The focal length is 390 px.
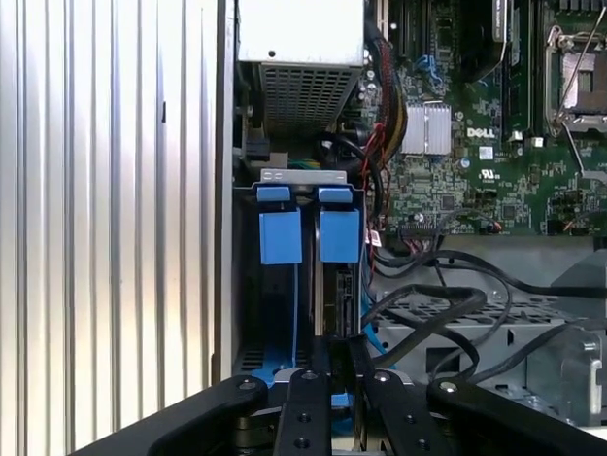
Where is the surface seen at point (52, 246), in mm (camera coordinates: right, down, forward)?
(-214, 16, 327)

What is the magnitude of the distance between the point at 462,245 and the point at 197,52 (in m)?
0.299

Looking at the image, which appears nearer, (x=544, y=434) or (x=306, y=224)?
(x=544, y=434)

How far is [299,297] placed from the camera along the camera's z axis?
0.761 feet

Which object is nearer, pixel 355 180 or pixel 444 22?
pixel 355 180

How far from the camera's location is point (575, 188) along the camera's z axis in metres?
0.355

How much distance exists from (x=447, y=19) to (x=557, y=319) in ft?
0.876

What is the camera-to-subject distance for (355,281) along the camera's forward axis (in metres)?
0.202

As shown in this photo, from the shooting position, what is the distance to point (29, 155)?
327 millimetres

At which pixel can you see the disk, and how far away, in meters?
(342, 298), 0.201 meters

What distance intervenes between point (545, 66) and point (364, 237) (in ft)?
0.926

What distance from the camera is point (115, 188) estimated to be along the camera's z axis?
0.335 meters

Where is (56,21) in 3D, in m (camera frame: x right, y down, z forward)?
(-0.213, -0.178, 0.333)

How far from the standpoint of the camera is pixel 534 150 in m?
0.349

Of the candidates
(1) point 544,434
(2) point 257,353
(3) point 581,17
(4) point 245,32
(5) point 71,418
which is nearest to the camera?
(1) point 544,434

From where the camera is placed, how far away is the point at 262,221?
0.631 feet

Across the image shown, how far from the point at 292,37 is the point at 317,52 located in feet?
0.044

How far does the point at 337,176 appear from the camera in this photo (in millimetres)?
197
